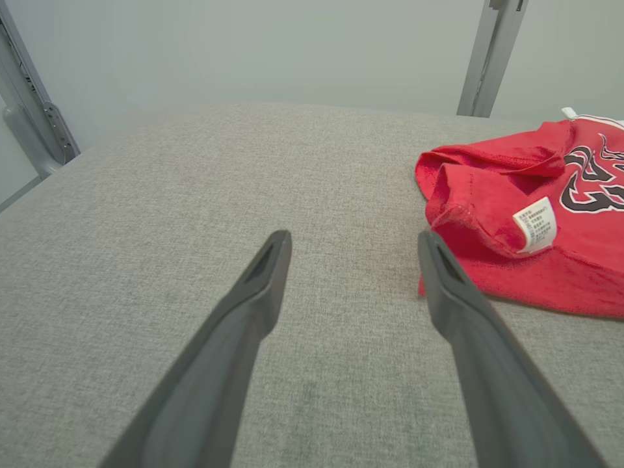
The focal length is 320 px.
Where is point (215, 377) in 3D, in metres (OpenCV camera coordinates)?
(-0.019, 0.029, 0.066)

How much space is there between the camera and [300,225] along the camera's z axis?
0.768ft

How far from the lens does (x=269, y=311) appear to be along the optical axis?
0.273 feet

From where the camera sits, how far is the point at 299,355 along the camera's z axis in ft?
0.551

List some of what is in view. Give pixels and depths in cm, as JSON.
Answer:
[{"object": "jersey", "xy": [611, 246], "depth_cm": 19.2}]

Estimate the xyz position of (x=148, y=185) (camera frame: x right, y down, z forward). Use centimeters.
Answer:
(-14.0, -4.3, 28.4)

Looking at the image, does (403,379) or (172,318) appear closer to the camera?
(403,379)

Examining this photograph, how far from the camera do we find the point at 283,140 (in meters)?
0.332

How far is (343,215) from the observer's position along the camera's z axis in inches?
9.47

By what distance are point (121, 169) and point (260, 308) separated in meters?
0.298

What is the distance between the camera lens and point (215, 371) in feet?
0.217

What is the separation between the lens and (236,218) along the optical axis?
24.3 cm

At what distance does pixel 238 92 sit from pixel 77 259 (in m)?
0.605

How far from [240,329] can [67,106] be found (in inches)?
38.98

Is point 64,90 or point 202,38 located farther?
point 64,90

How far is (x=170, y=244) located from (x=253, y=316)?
172 millimetres

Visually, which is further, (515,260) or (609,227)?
(609,227)

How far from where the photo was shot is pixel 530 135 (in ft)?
0.885
